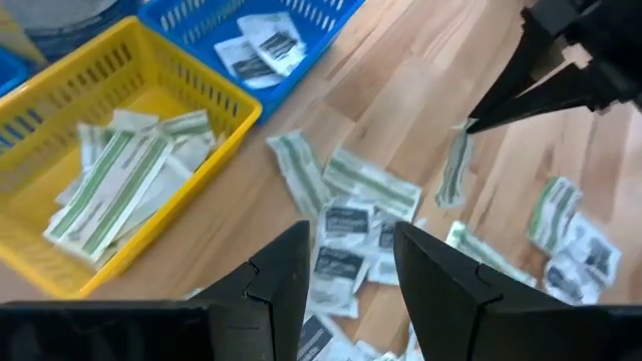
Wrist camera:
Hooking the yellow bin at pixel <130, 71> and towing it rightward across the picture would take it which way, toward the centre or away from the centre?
toward the centre

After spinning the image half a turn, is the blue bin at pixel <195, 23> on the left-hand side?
no

